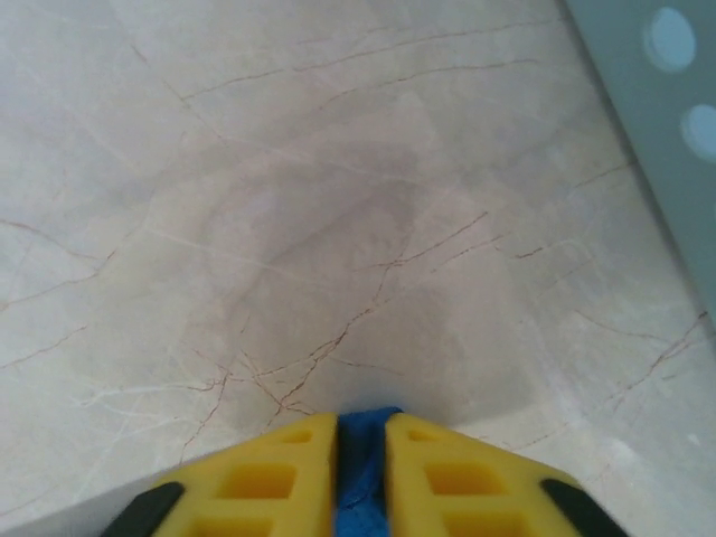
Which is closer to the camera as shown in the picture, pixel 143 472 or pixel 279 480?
pixel 279 480

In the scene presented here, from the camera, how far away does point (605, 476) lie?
0.099 m

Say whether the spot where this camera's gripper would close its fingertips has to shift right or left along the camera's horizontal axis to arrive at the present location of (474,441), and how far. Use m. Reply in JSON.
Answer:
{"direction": "right", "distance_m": 0.020}

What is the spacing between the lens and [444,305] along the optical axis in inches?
3.61

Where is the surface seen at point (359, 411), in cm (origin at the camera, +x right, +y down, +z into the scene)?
(0.1, 3.1, 9.5)

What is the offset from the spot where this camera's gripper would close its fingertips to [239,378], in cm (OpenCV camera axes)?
(-2.5, -1.2, 0.0)

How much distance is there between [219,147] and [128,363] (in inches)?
1.93

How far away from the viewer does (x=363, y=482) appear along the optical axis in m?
0.090

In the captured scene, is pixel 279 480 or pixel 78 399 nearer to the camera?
pixel 279 480

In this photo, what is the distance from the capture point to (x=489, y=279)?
9.1 cm

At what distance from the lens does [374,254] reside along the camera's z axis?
0.294 ft

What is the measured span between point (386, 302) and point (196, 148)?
4.9 cm

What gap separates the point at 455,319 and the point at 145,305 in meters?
0.064

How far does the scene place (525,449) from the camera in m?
0.097

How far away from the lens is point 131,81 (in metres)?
0.083

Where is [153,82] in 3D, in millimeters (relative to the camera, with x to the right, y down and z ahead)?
(-38, -36, 83)

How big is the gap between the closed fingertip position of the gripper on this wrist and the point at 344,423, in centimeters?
0.4

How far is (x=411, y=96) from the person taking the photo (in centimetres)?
8.5

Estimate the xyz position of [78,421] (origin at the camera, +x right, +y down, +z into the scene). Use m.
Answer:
(-0.059, 0.033, 0.094)

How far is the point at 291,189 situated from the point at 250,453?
0.160 ft

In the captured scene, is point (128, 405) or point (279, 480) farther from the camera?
point (128, 405)

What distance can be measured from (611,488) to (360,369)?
0.212ft

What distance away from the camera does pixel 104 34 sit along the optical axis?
8.1cm

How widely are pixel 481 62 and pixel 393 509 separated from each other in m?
0.082
